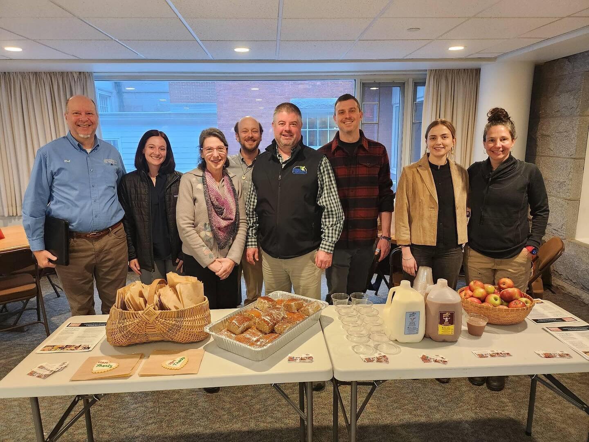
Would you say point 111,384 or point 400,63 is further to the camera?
point 400,63

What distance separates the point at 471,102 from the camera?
4762mm

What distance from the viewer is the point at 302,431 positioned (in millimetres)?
1868

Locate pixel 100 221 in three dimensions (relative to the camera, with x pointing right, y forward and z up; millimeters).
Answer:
(-1129, 2279, -1)

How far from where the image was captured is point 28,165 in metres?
4.75

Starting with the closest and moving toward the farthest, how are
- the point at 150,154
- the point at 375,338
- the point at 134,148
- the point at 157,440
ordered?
the point at 375,338, the point at 157,440, the point at 150,154, the point at 134,148

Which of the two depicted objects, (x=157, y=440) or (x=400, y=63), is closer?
(x=157, y=440)

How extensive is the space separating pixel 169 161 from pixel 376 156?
127 cm

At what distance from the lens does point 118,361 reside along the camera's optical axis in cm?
137

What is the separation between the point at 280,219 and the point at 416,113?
3.74 metres

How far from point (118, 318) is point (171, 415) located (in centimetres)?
102

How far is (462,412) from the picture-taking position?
2.14 metres

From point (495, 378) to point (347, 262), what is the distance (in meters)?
1.11

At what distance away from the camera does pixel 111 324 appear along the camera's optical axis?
1440mm

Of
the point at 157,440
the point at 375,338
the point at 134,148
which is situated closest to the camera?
the point at 375,338

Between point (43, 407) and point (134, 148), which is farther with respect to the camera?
point (134, 148)

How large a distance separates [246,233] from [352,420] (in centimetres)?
120

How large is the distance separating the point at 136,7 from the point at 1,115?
328 centimetres

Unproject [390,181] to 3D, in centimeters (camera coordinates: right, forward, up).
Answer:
(61, 248, 25)

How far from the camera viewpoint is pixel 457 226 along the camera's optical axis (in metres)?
2.22

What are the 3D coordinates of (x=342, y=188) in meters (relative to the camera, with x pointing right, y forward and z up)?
(0.29, 2.36, 0.19)

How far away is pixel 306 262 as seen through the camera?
2.22 m

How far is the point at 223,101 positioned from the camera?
5.29m
